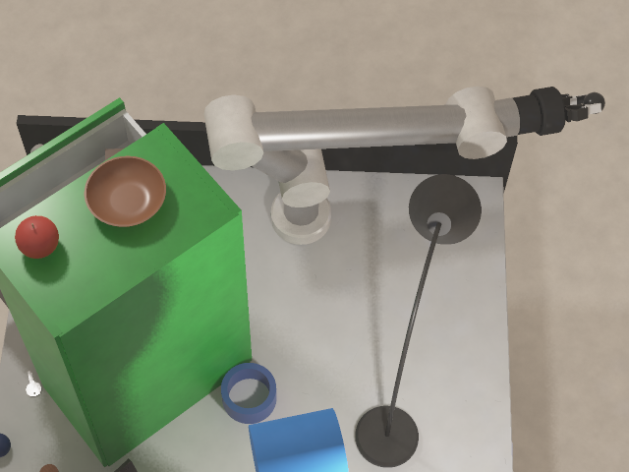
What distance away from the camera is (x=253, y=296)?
99.45 inches

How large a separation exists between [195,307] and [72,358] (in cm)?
23.9

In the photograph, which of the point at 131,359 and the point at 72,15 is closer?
the point at 131,359

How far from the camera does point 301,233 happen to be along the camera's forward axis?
8.372ft

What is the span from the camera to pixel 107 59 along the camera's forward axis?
11.710 feet

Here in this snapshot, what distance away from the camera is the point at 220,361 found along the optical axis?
2.351m

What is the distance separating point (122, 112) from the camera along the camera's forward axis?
2.087m

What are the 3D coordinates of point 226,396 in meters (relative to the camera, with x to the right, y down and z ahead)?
(-0.157, 0.286, 2.378)

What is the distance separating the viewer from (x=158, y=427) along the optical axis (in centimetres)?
238.5

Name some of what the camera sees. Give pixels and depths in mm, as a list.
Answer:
- bowl (125, 191): 1977 mm
- key (32, 386): 2430 mm

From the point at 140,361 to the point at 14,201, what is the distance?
0.319m

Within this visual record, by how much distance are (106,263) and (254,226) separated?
700 millimetres

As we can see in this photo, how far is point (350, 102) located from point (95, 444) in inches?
59.54

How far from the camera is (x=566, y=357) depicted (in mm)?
3177

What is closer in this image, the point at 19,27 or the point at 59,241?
the point at 59,241

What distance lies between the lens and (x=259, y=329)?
2494 mm

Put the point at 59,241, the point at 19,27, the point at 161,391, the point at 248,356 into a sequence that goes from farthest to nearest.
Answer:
the point at 19,27, the point at 248,356, the point at 161,391, the point at 59,241

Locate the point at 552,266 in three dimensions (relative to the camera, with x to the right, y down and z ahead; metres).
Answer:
(0.588, 0.076, 3.292)
